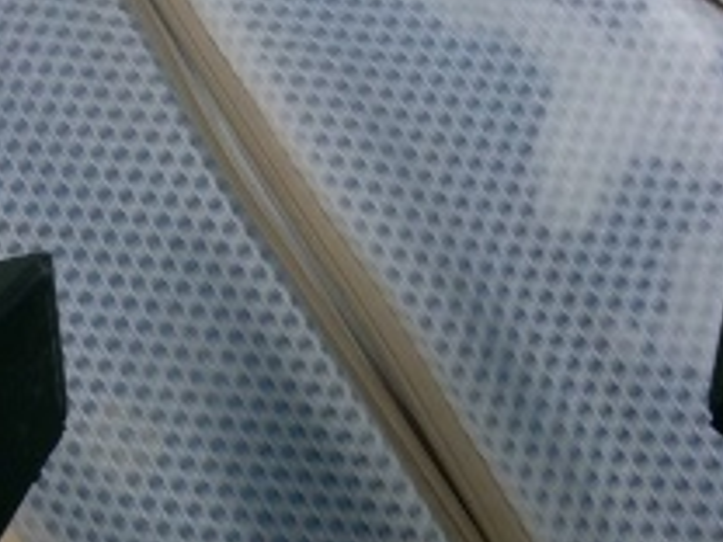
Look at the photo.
Input: What is the depth value of the zipper at (283, 192)? No need to be exact. Use a full sentence.
Output: The z-distance from the camera to the zipper at (283, 192) is 15 centimeters.
Input: Please report the distance between the lens and pixel (366, 123). No need to be exact. Use a full sentence.
Output: Seen from the camera, pixel (366, 123) lies at a depth of 15 centimeters.
Input: Determine whether pixel (168, 36) is located at a distance greater than 40 centimeters from the camera. Write 1 for yes and 0 for no.
Output: 0
Input: How far away does pixel (342, 484) sit from the point where this was shot? No need to be exact. Use a full sentence.
Output: In this image, the depth of pixel (342, 484) is roughly 15 centimeters.
Input: Please tell me the depth of pixel (116, 359) as seen from the camera. No need to be exact. Use a full sentence.
Output: From where the picture was taken, pixel (116, 359) is about 15 centimeters away.
Input: Please report the distance between the lens and pixel (245, 515). No need to be exact. Tell me briefly.
Output: Looking through the camera, pixel (245, 515) is about 14 centimeters away.
